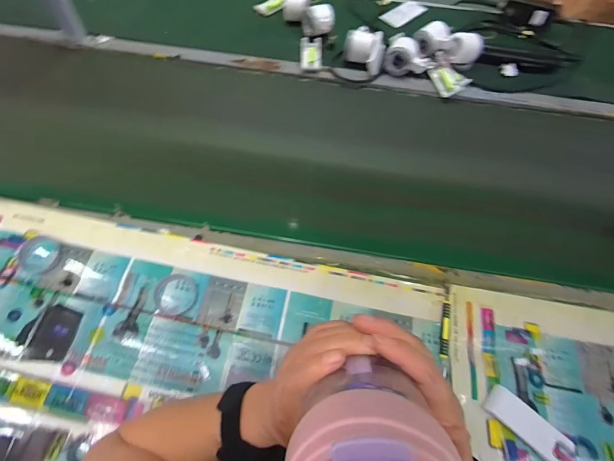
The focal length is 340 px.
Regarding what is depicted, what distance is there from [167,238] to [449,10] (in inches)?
34.79

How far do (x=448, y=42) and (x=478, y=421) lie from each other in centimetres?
71.4

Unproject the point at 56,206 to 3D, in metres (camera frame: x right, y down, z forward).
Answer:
(-0.414, -0.039, 0.544)

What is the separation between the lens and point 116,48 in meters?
0.754

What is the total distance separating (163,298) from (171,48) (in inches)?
23.38

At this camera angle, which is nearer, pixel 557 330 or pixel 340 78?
pixel 557 330

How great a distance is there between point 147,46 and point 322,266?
2.170ft

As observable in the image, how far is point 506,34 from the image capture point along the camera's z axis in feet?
2.824

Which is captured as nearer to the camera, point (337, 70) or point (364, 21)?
point (337, 70)

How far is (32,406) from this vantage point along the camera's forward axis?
40.5 cm

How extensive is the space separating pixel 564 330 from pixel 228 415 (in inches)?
19.35

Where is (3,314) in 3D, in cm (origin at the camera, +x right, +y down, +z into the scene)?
(-42.3, 11.6, 45.4)

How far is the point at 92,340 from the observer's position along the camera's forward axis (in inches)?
17.67

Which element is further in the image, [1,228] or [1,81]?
[1,81]

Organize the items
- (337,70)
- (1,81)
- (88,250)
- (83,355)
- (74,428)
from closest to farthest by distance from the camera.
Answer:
(74,428), (83,355), (88,250), (337,70), (1,81)

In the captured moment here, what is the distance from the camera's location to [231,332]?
0.473m

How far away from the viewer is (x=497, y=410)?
0.448 m

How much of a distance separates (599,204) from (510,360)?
730 mm

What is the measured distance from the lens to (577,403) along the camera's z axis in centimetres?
47.3

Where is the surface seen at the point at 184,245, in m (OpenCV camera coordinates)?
(-0.193, 0.024, 0.526)

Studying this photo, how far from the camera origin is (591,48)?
798 millimetres

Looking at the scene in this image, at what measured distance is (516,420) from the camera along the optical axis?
442 mm

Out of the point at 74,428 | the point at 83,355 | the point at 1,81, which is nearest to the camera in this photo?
the point at 74,428
